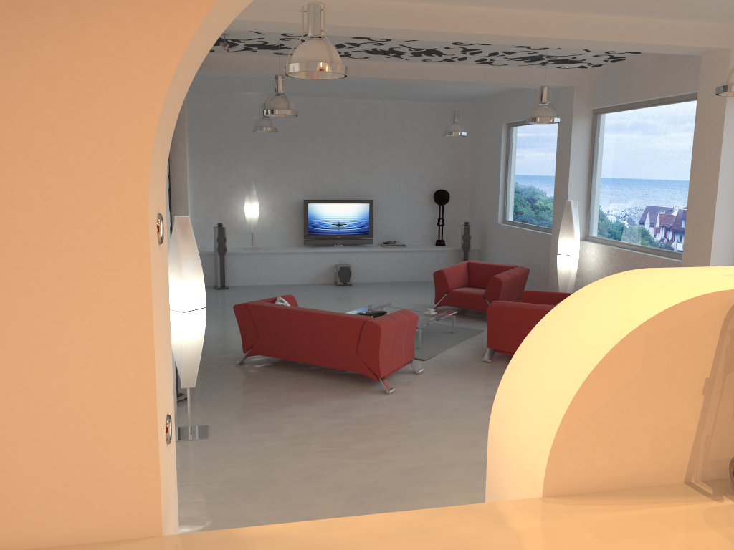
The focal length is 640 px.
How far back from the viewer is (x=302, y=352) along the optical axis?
6.57 meters

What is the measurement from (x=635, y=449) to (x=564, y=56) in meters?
6.29

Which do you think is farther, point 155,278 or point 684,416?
point 684,416

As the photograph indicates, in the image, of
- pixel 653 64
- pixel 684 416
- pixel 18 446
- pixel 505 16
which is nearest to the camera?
pixel 18 446

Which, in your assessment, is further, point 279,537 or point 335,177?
point 335,177

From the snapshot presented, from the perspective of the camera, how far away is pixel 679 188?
711 centimetres

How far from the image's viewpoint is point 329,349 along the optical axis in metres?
6.39

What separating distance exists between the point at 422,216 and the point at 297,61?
30.7 ft

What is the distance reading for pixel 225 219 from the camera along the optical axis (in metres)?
12.1

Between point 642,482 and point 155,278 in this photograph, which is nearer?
point 155,278

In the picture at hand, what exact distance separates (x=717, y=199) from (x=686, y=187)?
91 cm

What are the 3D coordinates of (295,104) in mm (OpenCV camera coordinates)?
(-1353, -3229, 12057)

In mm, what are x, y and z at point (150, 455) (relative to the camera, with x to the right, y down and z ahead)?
(-669, 556, 1961)

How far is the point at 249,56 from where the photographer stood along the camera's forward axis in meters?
7.69

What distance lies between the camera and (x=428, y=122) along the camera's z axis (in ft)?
41.5

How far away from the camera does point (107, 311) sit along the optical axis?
1866 mm

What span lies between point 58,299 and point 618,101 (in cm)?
768

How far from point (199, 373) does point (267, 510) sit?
116 inches

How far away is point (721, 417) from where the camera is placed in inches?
93.7

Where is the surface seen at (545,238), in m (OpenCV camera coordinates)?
(2.78, -0.57, 9.93)

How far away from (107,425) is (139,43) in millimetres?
1118

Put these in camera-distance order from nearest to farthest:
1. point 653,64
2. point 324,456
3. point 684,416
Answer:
point 684,416, point 324,456, point 653,64

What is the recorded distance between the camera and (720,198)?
6.13 meters
